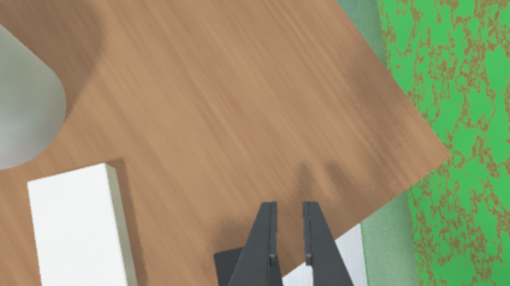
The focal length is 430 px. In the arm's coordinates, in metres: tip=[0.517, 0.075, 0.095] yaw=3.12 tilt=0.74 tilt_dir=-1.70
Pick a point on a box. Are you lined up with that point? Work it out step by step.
Box: at (82, 243)
Where the gripper would land if lowered straight down: (274, 218)
Error right in the picture ≈ -0.101 m
Error up in the picture ≈ -0.013 m
Picture right, in the arm's axes = (cos(yaw), sin(yaw)) = (cos(3.12), sin(3.12)) = (-1.000, 0.022)
Picture up, in the arm's axes = (-sin(yaw), cos(yaw)) = (-0.022, -1.000)
Move = error right * picture right + error up * picture up = -0.101 * (-1.000, 0.022) + (-0.013) * (-0.022, -1.000) = (0.101, 0.011) m
Goal = tip + move = (0.517, 0.075) + (0.101, 0.011) = (0.618, 0.086) m
Length of the move = sqrt(0.101^2 + 0.011^2) = 0.102 m
Lined up (within 0.02 m)? 0.102 >= 0.02, so no
